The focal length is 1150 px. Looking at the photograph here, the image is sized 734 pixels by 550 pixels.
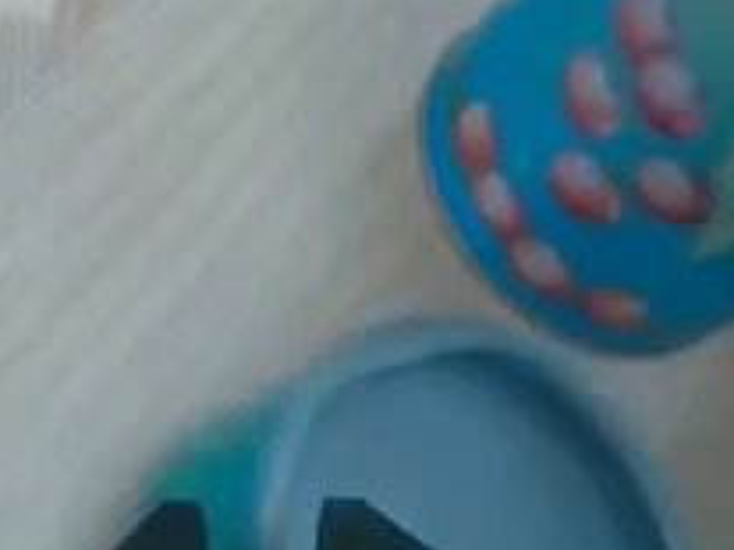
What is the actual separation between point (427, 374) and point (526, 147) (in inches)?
1.56

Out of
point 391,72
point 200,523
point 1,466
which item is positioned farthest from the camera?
point 391,72

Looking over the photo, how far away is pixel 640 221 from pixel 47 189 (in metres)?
0.078

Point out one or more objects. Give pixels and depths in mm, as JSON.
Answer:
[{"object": "board", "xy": [37, 353], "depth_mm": 140}]

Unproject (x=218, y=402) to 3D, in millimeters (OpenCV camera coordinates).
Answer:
(-20, 17, 150)

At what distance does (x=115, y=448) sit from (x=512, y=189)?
0.067m

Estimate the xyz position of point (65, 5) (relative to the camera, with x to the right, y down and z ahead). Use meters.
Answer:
(-0.084, -0.075, 0.317)

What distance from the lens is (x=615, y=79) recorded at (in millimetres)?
155

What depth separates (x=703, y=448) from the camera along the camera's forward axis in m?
0.192

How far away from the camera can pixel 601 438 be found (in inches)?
5.96

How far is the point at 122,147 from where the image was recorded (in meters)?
0.155

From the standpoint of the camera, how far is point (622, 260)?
168 millimetres

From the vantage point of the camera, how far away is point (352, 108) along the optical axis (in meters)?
0.176

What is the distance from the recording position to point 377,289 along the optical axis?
16.8 centimetres

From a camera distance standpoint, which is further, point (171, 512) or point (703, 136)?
point (703, 136)

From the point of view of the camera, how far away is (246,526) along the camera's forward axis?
118 millimetres

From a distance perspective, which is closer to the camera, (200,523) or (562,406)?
(200,523)
